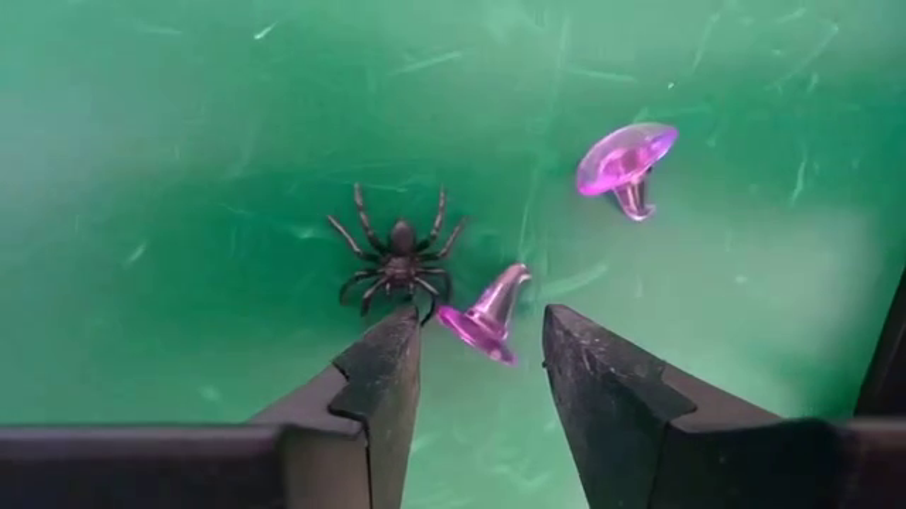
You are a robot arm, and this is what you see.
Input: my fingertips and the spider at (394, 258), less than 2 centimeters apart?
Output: No
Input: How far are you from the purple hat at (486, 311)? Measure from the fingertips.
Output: About 0.6 centimeters
